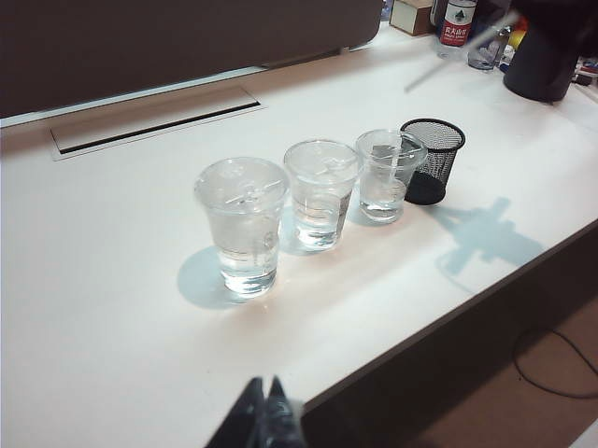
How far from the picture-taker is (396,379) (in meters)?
1.219

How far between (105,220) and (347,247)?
1.104 ft

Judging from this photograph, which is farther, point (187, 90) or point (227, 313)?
point (187, 90)

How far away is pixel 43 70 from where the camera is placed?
733 millimetres

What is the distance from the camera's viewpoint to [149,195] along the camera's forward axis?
63.7cm

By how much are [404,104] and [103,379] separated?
0.744m

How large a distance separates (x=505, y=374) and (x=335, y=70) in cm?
98.6

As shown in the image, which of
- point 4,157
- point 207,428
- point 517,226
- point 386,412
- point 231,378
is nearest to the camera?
point 207,428

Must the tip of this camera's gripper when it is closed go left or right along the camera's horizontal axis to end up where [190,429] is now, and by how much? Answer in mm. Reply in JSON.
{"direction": "left", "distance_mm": 98}

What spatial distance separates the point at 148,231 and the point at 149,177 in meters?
0.125

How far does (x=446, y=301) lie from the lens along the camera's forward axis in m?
0.512

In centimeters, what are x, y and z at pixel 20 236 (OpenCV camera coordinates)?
(-37.8, 1.5, 56.2)

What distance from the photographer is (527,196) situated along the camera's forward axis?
675 millimetres

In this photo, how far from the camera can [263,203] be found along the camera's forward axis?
0.408 m

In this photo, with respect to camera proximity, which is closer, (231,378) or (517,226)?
(231,378)

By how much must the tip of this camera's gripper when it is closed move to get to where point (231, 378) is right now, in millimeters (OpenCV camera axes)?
(-67, 117, 333)

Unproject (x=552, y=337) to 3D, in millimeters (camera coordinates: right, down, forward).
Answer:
(779, 357, 1353)

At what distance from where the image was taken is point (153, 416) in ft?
1.304

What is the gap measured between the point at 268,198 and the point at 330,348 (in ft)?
0.581

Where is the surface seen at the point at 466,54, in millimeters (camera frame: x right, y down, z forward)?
(406, -434, 1085)

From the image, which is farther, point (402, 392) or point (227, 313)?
point (402, 392)

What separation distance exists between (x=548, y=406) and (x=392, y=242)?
3.118 feet

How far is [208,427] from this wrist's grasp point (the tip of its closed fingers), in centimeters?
34.1

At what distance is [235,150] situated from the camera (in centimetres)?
73.7

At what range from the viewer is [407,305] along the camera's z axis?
0.505m

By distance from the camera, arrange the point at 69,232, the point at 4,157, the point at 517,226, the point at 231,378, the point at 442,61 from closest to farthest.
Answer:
the point at 231,378 → the point at 69,232 → the point at 517,226 → the point at 4,157 → the point at 442,61

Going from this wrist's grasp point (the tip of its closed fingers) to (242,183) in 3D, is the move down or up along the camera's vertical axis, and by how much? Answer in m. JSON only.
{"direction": "up", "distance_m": 0.080}
